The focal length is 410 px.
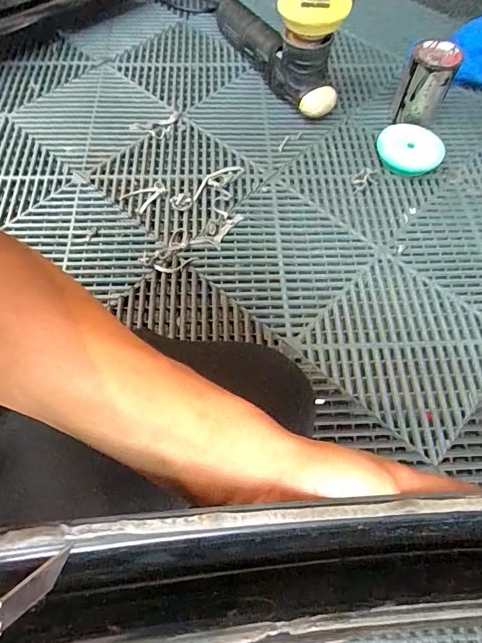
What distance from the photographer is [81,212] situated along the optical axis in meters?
0.578

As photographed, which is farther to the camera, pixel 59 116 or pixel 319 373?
pixel 59 116

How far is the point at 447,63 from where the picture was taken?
607 mm

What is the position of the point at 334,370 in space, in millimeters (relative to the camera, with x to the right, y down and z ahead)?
(110, 58, 485)

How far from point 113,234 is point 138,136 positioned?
0.666ft

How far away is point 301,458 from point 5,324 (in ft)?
0.545

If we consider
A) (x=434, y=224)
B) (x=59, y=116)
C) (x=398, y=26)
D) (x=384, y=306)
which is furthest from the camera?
(x=398, y=26)

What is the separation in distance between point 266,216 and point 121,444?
1.454 feet

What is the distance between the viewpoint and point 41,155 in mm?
631

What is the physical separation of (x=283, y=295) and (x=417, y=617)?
0.394m

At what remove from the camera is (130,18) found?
861 mm

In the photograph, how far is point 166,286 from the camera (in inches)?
21.08

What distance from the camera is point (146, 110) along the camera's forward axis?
0.702m

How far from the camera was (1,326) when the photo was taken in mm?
217

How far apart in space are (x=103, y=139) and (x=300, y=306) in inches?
17.09

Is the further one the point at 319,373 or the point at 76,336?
the point at 319,373

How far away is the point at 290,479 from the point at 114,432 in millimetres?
92

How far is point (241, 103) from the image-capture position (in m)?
0.696

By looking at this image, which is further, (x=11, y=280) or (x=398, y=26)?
(x=398, y=26)

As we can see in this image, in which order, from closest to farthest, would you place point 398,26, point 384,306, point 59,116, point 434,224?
point 384,306, point 434,224, point 59,116, point 398,26

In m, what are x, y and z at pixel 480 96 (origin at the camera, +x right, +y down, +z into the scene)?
(0.420, -0.394, 0.722)

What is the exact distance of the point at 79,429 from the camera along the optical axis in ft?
0.729

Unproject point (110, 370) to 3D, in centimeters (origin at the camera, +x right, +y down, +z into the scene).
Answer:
(-6.8, 2.5, 21.5)
